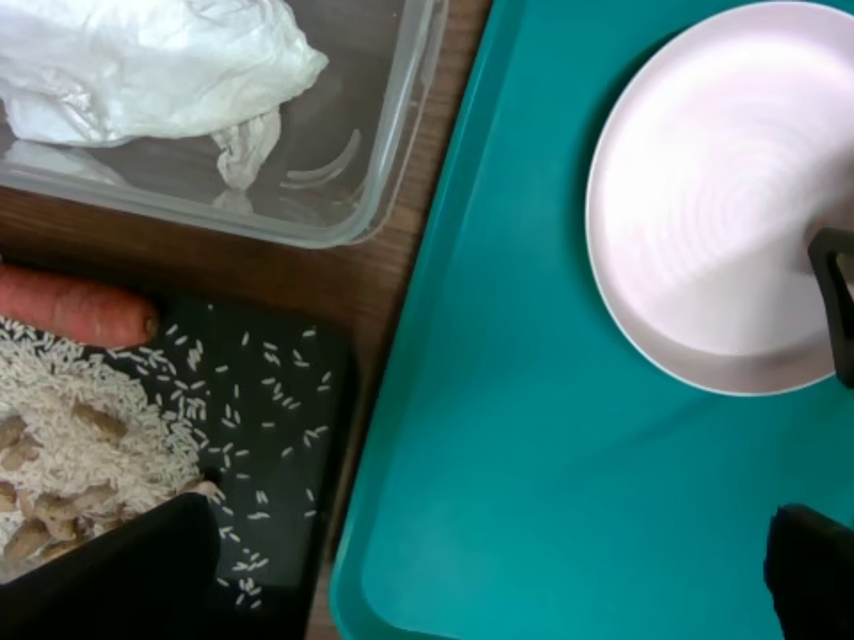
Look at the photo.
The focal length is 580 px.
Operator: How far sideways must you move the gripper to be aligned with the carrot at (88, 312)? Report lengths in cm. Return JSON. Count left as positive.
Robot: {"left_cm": 17.3}
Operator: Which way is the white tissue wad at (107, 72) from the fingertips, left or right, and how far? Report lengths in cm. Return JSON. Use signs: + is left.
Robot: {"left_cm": 14.7}
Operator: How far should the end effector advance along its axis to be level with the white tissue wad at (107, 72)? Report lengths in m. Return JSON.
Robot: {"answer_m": 0.167}
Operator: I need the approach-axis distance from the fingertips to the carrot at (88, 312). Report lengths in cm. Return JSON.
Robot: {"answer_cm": 15.0}
